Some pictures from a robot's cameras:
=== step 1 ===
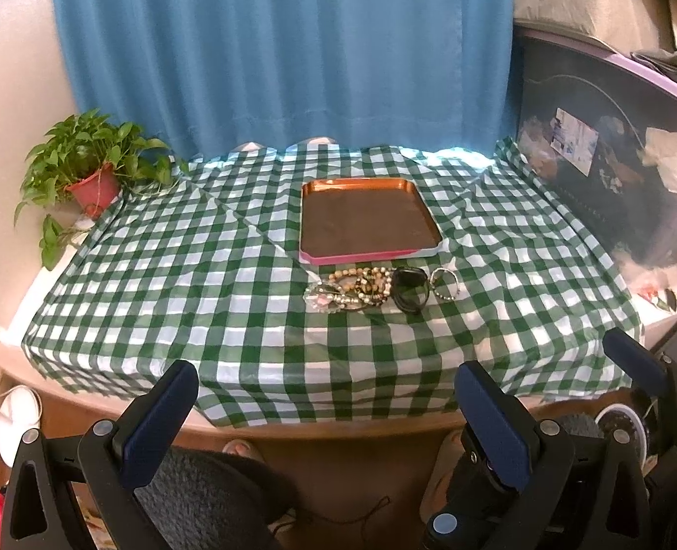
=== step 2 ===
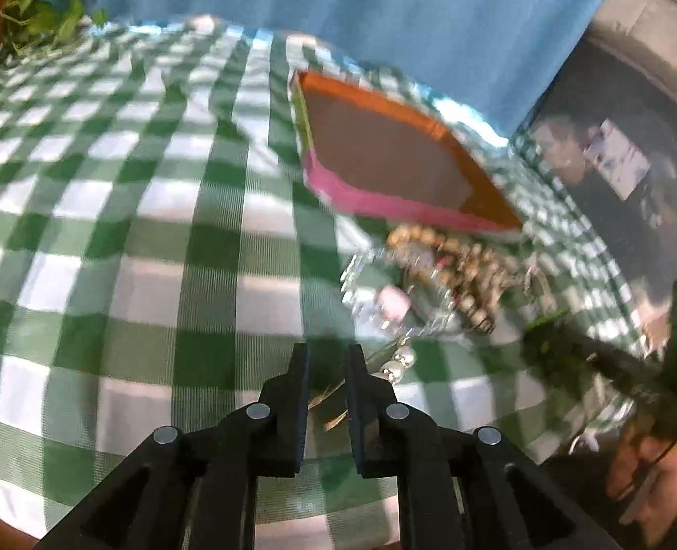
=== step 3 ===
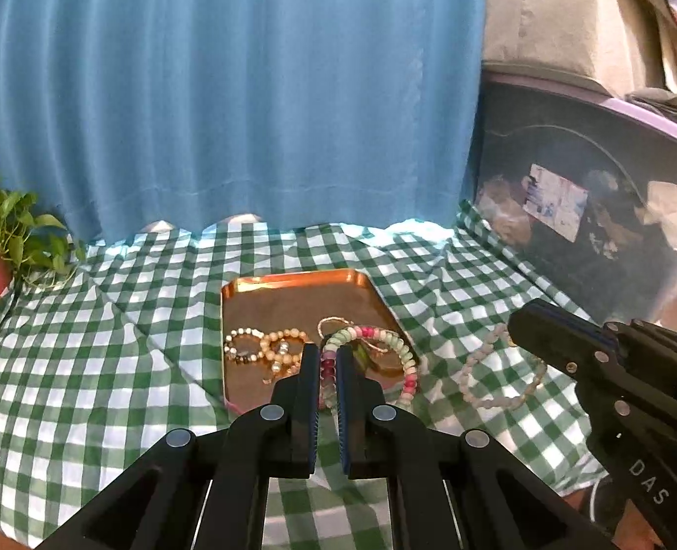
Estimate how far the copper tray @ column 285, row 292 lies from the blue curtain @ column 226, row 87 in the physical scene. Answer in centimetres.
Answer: 41.7 cm
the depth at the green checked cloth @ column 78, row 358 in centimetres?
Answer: 31.3 cm
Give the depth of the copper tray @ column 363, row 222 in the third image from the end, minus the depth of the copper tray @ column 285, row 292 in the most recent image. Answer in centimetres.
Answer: 7.7 cm
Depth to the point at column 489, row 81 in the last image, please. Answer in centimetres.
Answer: 55.1 cm
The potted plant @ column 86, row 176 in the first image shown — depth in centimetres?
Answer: 53.7 cm
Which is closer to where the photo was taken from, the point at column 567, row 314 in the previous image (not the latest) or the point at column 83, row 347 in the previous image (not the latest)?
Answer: The point at column 83, row 347 in the previous image (not the latest)
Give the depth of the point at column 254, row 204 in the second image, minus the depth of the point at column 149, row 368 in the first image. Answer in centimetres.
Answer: -19.1 cm
